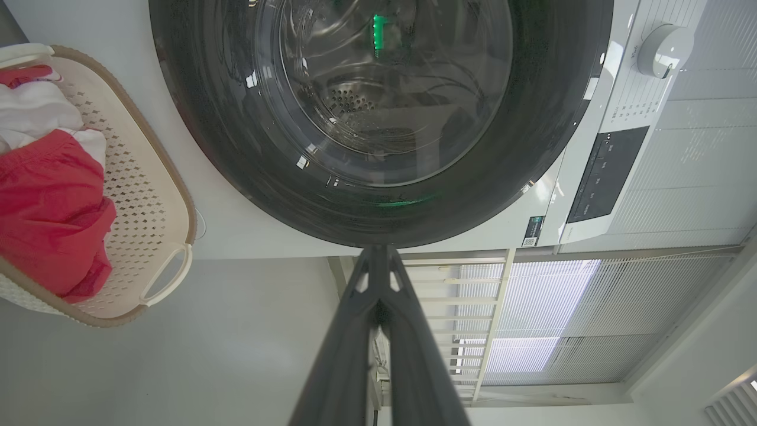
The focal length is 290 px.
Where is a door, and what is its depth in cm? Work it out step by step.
Pixel: (533, 118)
Edge pixels: (185, 123), (576, 123)
Span in the image = 576 - 185 = 391 px
Actual span: about 46.6 cm
Depth = focal length * actual span / span in the image = 290 * 46.6 / 391 = 34.6 cm
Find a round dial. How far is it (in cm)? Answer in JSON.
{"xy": [663, 51], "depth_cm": 31.0}
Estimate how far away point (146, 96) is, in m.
0.364
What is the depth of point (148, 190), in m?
0.435
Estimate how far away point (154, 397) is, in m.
0.514
